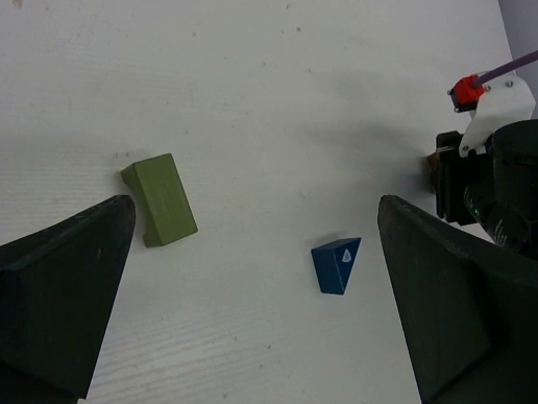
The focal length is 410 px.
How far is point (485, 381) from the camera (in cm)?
7.7
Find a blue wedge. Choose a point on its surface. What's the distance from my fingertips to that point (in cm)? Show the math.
Where the fingertips would meet: pixel (252, 224), depth: about 14.8 cm
Blue wedge: pixel (336, 264), depth: about 36.0 cm
Ahead = object depth - fingertip depth = 36.0 - 14.8 = 21.2 cm
Right of the fingertips: about 6.3 cm
Down from the fingertips: about 7.1 cm
Total distance = sqrt(ahead^2 + right^2 + down^2) = sqrt(21.2^2 + 6.3^2 + 7.1^2) = 23.2 cm
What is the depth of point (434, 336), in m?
0.100
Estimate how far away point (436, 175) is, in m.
0.444
